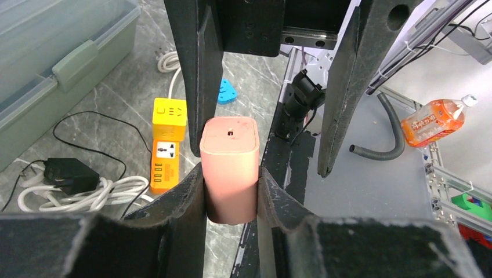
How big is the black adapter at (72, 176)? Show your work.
Physical span ≈ 8.4 cm
Opposite edges: (43, 176), (99, 176)
Span in pixels = 99 - 43 = 56 px
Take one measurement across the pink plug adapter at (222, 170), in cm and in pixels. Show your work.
Physical span ≈ 2.5 cm
Opposite edges: (202, 170), (258, 170)
Span in pixels = 258 - 202 = 56 px
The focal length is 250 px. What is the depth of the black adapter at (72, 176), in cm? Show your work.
Depth = focal length * physical span / span in pixels = 250 * 8.4 / 56 = 37.5 cm
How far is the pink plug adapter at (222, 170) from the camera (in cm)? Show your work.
Depth = focal length * physical span / span in pixels = 250 * 2.5 / 56 = 11.2 cm
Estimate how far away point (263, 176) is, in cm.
12.5
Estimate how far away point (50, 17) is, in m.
0.359
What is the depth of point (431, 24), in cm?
66.1
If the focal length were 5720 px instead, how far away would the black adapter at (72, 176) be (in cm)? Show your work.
Depth = focal length * physical span / span in pixels = 5720 * 8.4 / 56 = 858.0 cm
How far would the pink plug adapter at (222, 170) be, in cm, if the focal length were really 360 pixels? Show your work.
Depth = focal length * physical span / span in pixels = 360 * 2.5 / 56 = 16.1 cm
